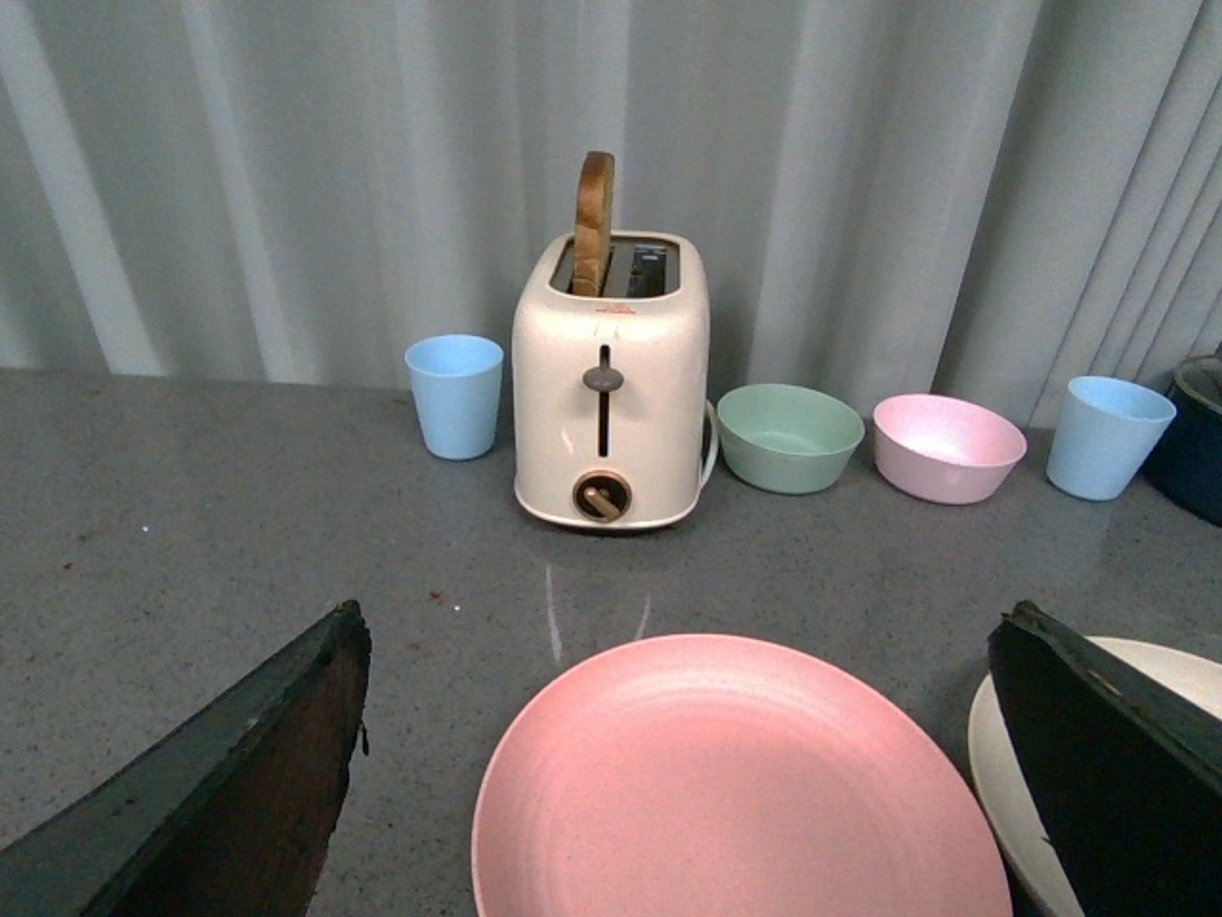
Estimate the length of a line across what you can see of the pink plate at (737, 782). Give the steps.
True size ~ 22.9 cm
Edge pixels: (484, 775), (961, 775)
Size in the image = 961 - 484 = 477 px
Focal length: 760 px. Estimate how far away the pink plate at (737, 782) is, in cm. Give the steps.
Distance = focal length * true size / size in the image = 760 * 22.9 / 477 = 36.5 cm
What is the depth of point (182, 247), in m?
0.704
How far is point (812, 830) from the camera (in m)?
0.363
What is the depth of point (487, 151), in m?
0.644
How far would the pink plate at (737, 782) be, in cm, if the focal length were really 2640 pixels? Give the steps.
Distance = focal length * true size / size in the image = 2640 * 22.9 / 477 = 126.7 cm
